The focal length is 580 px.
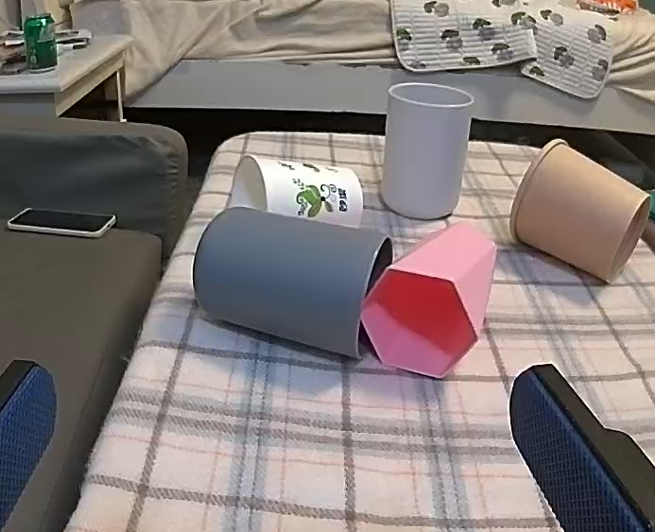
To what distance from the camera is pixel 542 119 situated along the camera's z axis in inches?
62.01

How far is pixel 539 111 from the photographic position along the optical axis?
5.132 feet

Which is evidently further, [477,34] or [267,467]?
[477,34]

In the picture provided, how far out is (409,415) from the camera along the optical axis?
0.967 feet

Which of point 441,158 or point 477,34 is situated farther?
point 477,34

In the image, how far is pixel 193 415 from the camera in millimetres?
283

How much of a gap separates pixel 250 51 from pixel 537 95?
816mm

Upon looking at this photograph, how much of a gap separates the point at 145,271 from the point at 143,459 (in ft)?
1.83

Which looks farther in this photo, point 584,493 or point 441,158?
point 441,158

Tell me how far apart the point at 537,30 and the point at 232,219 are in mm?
1430

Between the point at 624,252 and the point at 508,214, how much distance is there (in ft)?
0.39

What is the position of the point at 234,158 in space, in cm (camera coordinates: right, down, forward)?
(-9.4, -10.9, 58.0)

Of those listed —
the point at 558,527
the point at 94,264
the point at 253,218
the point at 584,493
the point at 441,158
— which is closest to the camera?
the point at 584,493

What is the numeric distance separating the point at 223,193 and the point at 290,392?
0.25 m

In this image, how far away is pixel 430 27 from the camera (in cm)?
144.8

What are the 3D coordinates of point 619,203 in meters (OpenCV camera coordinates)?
(0.209, -0.040, 0.377)

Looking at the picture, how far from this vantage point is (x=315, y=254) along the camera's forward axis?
30.6 centimetres

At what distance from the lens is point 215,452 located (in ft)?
0.87

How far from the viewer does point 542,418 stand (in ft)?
0.33

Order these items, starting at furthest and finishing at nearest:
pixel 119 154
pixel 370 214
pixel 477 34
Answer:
pixel 477 34 → pixel 119 154 → pixel 370 214

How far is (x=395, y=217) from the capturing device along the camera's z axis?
48.9 cm

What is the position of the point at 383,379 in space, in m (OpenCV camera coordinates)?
(0.031, 0.063, 0.317)
